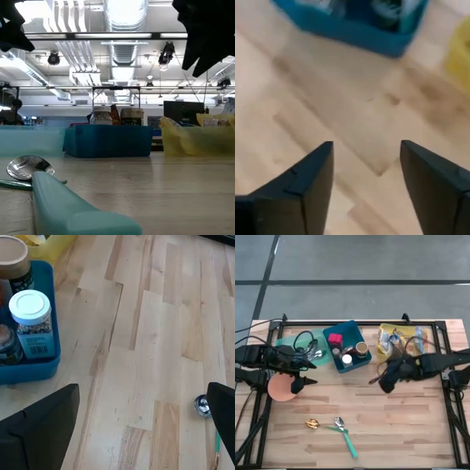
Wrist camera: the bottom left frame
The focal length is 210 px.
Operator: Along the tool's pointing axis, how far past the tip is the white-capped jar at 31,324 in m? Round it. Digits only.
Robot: 0.15
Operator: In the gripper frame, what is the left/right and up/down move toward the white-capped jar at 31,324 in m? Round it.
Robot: left: 0.12 and up: 0.00
